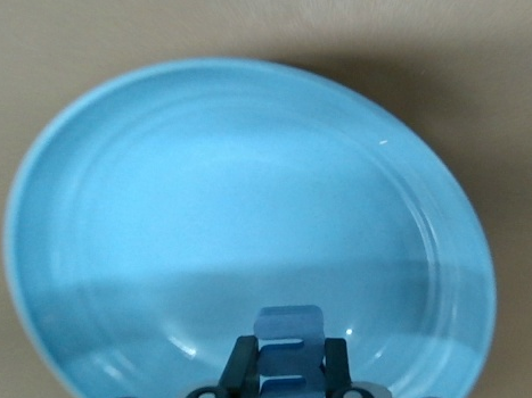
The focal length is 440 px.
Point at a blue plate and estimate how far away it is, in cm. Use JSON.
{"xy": [204, 191], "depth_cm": 18.1}
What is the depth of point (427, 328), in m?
0.185
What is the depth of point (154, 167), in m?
0.178
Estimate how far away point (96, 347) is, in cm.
20.4
